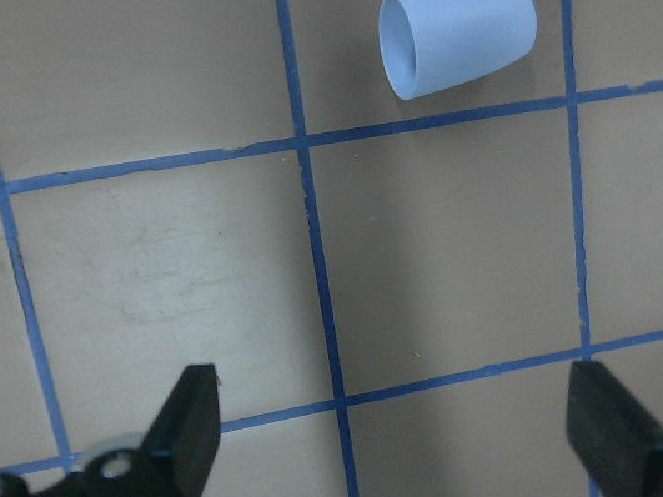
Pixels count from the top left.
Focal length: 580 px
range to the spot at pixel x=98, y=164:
47.3 cm.
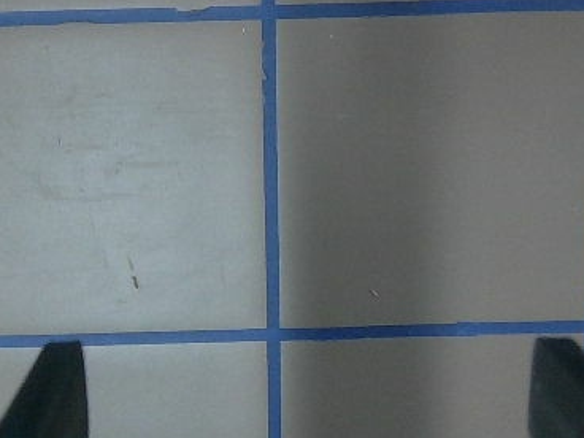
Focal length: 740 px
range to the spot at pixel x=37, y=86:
51.3 cm.
